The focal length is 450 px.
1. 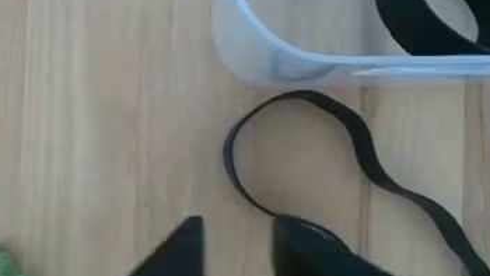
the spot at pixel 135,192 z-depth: 7.2 in
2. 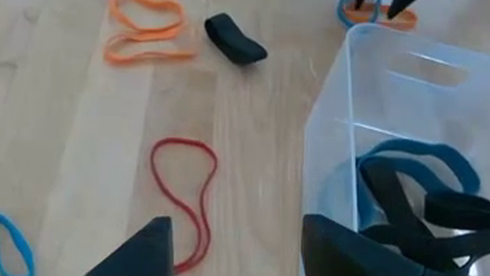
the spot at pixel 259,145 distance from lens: 12.8 in
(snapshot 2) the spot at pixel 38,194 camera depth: 10.0 in
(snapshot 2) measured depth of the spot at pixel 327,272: 3.6 in
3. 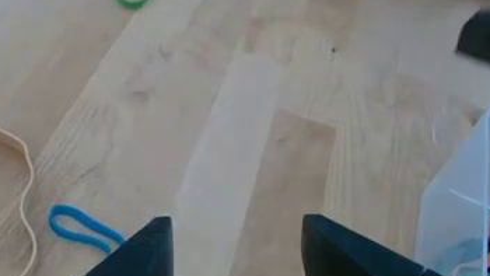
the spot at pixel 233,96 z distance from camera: 14.1 in
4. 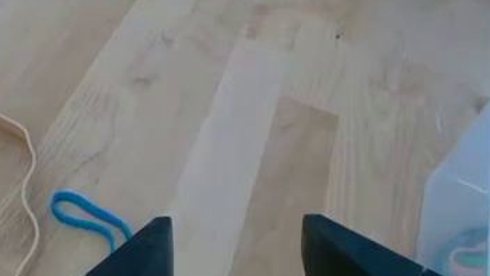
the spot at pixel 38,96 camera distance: 12.0 in
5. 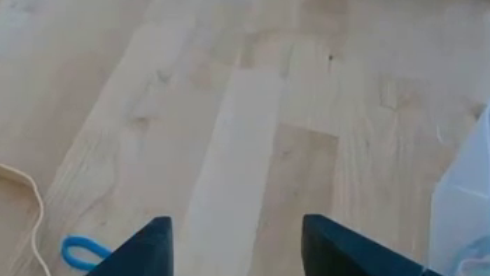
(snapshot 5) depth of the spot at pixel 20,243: 10.4 in
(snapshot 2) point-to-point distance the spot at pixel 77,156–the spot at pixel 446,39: 14.5 in
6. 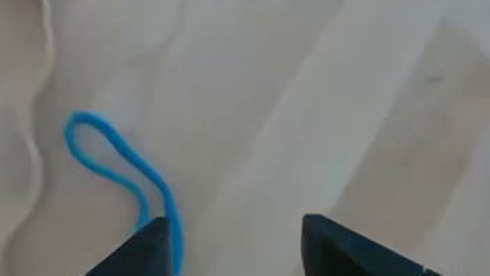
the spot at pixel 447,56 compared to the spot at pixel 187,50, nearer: the spot at pixel 187,50
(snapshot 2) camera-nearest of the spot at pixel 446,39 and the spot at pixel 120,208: the spot at pixel 120,208
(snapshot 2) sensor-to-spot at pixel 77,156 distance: 10.9 in
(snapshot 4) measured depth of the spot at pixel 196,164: 11.9 in
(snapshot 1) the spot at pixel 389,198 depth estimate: 8.0 in
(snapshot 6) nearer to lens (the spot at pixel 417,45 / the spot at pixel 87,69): the spot at pixel 87,69
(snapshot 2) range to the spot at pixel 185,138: 12.1 in
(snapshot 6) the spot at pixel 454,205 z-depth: 9.0 in
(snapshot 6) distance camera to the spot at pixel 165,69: 7.6 in
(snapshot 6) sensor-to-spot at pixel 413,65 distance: 9.1 in
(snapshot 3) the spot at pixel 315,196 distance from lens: 12.5 in
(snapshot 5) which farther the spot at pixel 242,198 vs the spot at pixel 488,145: the spot at pixel 242,198
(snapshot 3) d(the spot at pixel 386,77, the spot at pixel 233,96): 5.7 in
